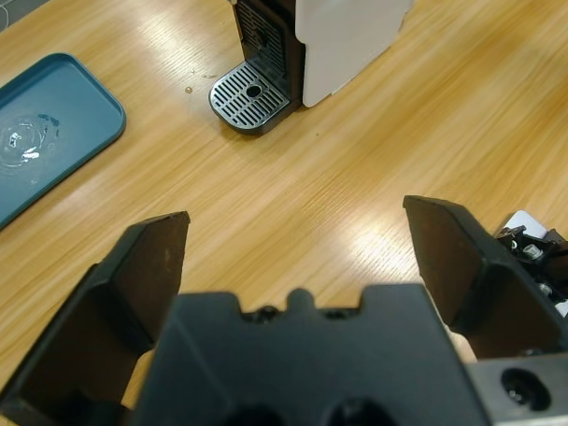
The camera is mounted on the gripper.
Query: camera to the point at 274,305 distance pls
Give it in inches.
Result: 11.7 inches
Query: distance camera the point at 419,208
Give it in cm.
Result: 11.1 centimetres
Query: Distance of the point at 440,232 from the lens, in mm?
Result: 96 millimetres
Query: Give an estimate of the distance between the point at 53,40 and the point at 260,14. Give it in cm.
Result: 34.1 centimetres
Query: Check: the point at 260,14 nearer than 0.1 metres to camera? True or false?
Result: False
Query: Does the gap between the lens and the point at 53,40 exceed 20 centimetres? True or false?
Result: True
